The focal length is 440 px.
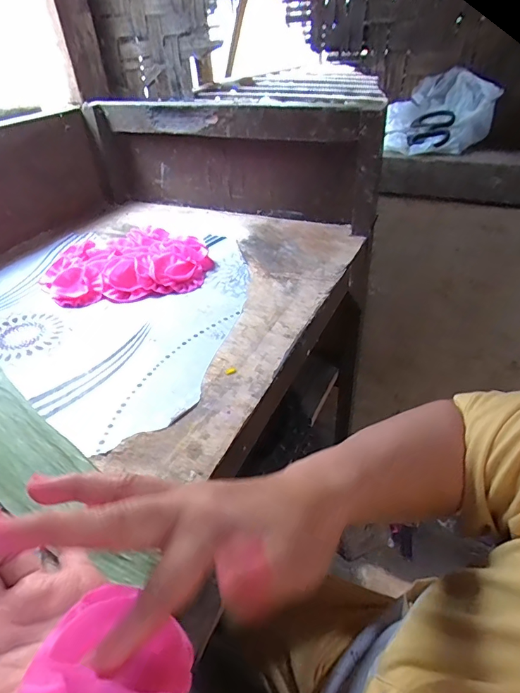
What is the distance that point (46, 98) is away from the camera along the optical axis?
937mm

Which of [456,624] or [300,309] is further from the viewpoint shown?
[300,309]

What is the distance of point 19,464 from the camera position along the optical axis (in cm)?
36.7

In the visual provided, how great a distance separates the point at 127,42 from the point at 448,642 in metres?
1.082

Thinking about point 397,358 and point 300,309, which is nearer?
point 300,309

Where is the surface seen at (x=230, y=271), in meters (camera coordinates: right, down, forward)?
(-0.043, -0.109, 0.632)

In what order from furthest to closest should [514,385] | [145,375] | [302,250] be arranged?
[514,385] > [302,250] > [145,375]

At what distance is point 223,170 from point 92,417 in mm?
541

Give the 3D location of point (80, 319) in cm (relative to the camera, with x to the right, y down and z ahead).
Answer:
(-22.5, -3.4, 54.6)

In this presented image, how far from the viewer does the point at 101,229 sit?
780mm

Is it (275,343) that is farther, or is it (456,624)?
(275,343)

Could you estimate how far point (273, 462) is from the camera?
2.097ft

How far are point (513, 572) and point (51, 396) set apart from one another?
408 mm

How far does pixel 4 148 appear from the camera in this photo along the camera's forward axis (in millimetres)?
736

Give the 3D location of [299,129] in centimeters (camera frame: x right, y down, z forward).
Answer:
(5.9, -32.3, 64.6)

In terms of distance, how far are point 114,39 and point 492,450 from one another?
3.354 ft

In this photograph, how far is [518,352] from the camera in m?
0.763

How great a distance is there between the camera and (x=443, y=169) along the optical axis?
667 mm

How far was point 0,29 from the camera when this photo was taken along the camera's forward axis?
0.874m

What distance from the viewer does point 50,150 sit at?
0.787 m

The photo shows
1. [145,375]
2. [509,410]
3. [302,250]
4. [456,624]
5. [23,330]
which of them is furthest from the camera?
[302,250]

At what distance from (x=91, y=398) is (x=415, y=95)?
2.229 feet

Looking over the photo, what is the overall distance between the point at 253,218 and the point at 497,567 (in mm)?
648
